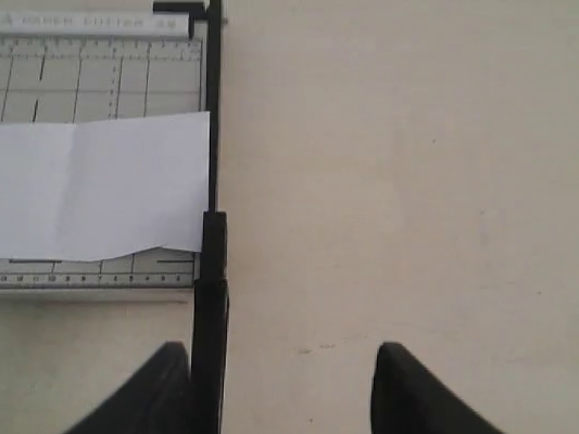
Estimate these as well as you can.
My fingers need to get to the small grey cutter board near column 84, row 76. Left or right, up or down, forward or back, by how much each? A rough figure will do.
left by 145mm, up by 48mm, forward by 317mm
how much to nudge the hand left or right for the paper near column 73, row 184
A rough figure will do.
left by 141mm
What's the forward offset of the paper near column 73, row 184 from the fingertips along the tool axis? A rough figure will do.
~259mm
